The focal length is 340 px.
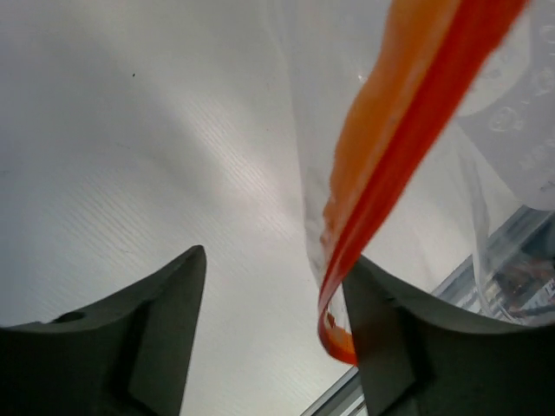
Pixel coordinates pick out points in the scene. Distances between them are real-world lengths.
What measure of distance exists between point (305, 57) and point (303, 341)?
0.849 feet

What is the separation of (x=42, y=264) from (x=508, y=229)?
463 mm

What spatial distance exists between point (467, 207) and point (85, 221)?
360 millimetres

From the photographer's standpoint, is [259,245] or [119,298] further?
[259,245]

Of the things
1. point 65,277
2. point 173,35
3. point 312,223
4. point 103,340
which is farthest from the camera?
point 312,223

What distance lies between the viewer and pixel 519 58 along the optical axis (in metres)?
0.322

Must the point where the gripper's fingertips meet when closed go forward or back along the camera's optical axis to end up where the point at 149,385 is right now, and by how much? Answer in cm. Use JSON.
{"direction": "back", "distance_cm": 6.5}

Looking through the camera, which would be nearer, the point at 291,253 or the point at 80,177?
the point at 80,177

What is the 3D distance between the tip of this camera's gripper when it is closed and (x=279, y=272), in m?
0.157

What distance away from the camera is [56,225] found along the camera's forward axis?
23.2 cm

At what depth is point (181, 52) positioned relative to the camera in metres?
0.227

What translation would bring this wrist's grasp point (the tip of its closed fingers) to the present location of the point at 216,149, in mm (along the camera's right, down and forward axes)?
(-45, -65, 103)

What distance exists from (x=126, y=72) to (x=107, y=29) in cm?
2.6

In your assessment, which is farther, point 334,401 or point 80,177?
point 334,401

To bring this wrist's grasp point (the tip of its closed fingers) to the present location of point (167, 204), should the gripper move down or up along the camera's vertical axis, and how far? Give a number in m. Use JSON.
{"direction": "up", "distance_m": 0.025}

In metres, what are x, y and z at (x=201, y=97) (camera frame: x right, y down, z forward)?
(-0.055, -0.081, 0.239)

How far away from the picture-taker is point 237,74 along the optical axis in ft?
0.795

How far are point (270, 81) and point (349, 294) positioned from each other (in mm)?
179

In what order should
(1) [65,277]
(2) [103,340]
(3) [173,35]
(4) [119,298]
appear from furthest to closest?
(1) [65,277] → (3) [173,35] → (4) [119,298] → (2) [103,340]

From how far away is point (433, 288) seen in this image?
377mm

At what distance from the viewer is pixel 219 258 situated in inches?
10.99

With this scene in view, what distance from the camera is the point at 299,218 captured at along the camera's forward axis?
0.962 feet

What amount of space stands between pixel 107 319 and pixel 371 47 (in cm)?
27.5

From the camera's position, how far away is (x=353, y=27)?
26.0cm

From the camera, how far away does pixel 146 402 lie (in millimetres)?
82

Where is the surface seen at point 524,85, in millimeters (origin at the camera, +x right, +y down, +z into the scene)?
(245, -126, 334)

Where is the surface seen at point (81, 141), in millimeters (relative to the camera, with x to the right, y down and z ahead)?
(-131, -46, 222)
